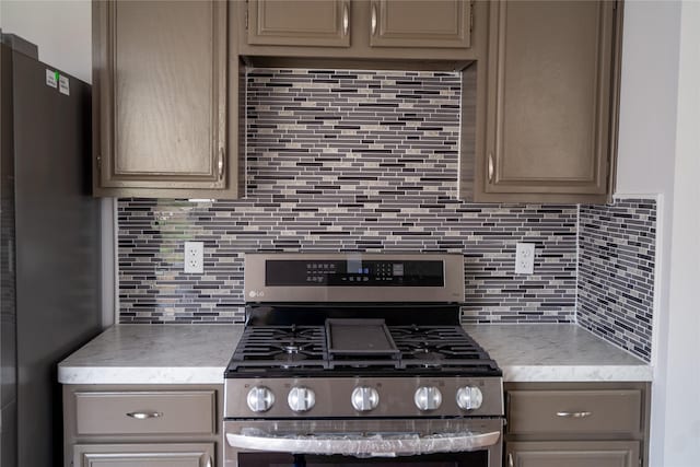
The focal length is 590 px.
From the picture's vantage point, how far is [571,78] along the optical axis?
2.02m

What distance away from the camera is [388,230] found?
2.34m

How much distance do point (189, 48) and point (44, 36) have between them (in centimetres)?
64

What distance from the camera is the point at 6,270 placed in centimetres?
154

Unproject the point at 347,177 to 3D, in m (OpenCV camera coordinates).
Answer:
(-0.01, -0.22, 2.32)

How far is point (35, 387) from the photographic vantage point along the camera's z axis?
168 cm

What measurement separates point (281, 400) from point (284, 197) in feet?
2.88

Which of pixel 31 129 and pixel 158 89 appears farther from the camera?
pixel 158 89

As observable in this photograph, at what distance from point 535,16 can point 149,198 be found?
1.54m

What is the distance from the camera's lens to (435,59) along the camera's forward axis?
2053mm

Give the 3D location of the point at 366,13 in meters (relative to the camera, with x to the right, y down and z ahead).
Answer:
(0.06, -0.73, 1.98)

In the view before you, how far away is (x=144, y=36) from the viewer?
6.43ft

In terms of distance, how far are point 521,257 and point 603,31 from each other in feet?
2.89

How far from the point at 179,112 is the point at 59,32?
63cm

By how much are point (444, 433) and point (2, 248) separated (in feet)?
4.24

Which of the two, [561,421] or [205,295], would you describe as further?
[205,295]

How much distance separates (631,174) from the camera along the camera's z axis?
197cm

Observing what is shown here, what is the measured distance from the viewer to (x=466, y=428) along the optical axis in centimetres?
172

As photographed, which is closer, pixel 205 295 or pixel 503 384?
pixel 503 384

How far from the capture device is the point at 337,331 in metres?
2.06

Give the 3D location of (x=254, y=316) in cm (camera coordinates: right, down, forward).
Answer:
(-36, 31, 222)
